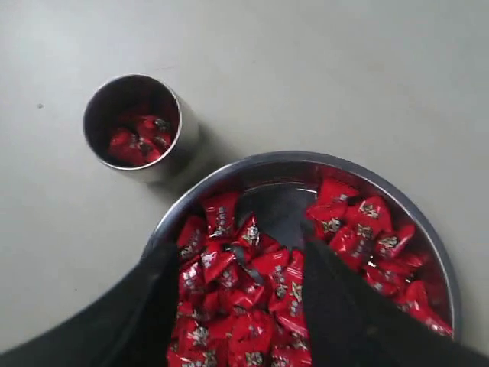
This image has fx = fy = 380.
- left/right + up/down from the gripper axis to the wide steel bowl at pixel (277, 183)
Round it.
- 3 cm right and 5 cm down.
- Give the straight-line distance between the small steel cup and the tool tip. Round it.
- 19 cm.
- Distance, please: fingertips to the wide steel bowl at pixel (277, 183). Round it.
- 19 cm.
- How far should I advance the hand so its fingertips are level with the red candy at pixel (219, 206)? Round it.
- 16 cm.
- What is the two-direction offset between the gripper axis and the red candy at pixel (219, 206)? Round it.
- 2 cm left and 6 cm down.
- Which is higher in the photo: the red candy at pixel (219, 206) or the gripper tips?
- The red candy at pixel (219, 206).
